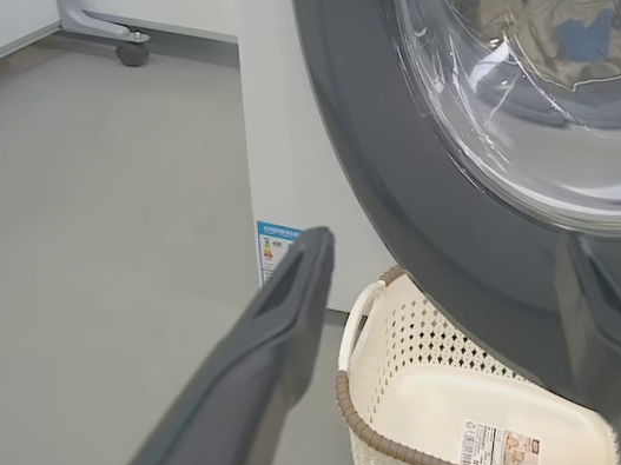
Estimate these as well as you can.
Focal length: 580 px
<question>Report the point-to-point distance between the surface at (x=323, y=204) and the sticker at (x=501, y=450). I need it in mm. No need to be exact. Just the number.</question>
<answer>302</answer>
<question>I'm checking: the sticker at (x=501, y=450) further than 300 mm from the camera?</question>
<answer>Yep</answer>
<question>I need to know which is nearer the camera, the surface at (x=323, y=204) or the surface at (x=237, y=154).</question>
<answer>surface at (x=323, y=204)</answer>
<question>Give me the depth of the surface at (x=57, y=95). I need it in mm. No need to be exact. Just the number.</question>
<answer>1220</answer>
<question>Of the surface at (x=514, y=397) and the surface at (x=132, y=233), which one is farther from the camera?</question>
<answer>surface at (x=132, y=233)</answer>
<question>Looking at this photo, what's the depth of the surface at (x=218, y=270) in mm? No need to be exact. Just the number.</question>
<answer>811</answer>
